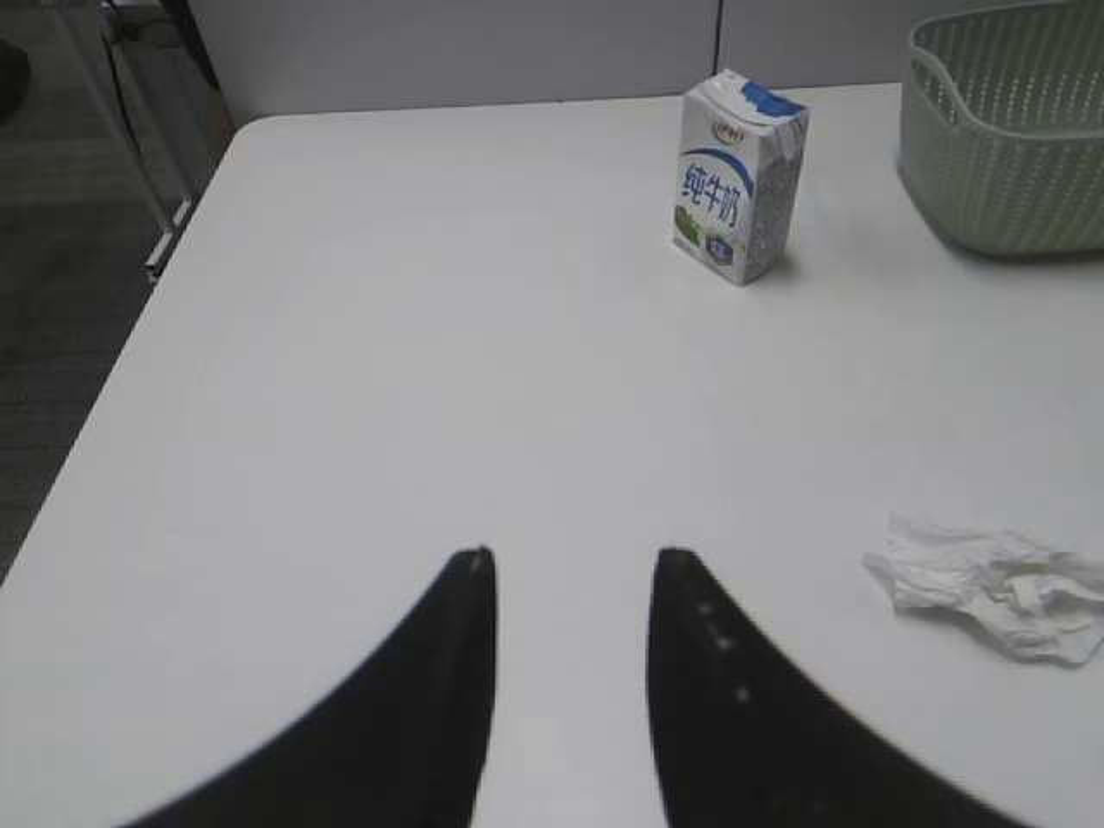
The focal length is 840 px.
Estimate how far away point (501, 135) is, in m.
0.650
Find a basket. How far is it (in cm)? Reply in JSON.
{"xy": [1003, 99], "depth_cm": 58.5}
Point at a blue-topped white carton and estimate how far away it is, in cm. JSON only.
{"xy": [742, 150], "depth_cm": 46.0}
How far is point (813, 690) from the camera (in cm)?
8.3
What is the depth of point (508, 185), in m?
0.605
